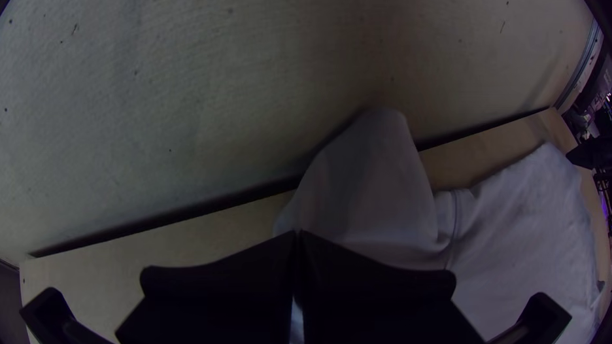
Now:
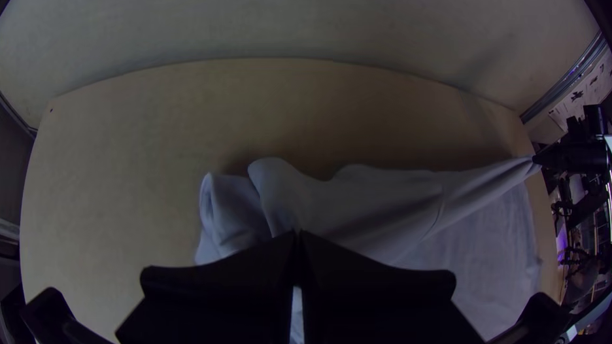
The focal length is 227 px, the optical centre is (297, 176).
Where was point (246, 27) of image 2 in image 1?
[194, 150]
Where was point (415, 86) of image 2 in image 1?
[488, 146]
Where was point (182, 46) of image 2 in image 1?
[111, 202]
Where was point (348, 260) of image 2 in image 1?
on the gripper
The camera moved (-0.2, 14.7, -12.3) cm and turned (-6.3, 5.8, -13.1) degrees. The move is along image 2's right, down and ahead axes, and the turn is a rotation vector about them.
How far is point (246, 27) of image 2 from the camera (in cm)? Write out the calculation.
Same point in image 1: (194, 150)
Lens distortion: too large to triangulate
Estimated depth ≈ 23.7 cm
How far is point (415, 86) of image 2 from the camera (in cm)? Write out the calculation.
Same point in image 1: (488, 146)
Lens distortion: too large to triangulate
Estimated depth ≈ 32.8 cm
